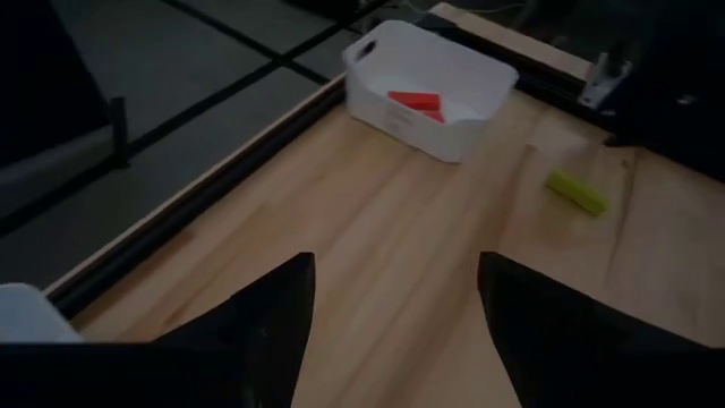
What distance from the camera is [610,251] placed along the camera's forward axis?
420 millimetres

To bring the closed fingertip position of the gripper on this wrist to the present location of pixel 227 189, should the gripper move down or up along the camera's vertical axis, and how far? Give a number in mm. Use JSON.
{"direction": "up", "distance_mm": 38}

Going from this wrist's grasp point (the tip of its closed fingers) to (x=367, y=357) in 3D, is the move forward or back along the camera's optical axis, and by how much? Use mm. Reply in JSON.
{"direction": "forward", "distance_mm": 211}

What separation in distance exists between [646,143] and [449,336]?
1.446ft

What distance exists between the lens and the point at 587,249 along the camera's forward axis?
41.8 cm

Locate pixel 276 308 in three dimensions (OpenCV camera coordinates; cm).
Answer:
(-1.7, 2.0, 7.2)

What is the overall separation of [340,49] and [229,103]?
768mm

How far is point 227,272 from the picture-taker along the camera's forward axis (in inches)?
13.90

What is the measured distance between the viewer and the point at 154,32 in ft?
6.742

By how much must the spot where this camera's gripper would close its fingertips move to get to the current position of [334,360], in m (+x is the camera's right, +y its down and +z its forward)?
(-0.036, 0.114, 0.207)

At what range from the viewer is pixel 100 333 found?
0.307 meters

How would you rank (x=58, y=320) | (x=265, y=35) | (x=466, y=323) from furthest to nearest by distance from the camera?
(x=265, y=35), (x=466, y=323), (x=58, y=320)

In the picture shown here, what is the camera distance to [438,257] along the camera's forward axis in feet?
1.278

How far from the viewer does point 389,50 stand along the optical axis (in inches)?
20.64

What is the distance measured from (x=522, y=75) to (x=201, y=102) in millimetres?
1590

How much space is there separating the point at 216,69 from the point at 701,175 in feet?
6.564

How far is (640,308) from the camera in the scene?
0.380 m

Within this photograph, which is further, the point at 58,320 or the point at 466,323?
the point at 466,323

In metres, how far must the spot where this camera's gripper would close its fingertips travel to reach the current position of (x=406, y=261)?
0.278

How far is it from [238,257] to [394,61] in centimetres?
35.5

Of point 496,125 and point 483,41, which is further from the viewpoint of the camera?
point 483,41

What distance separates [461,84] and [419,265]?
0.905 ft

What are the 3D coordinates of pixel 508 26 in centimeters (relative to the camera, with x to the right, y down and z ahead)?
(96.2, -121.5, 244.9)

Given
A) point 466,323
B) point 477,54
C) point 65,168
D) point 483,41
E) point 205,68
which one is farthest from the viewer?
point 205,68

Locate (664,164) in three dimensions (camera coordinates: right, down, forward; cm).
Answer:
(43.2, -6.1, 52.4)

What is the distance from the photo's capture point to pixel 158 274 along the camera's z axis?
344mm
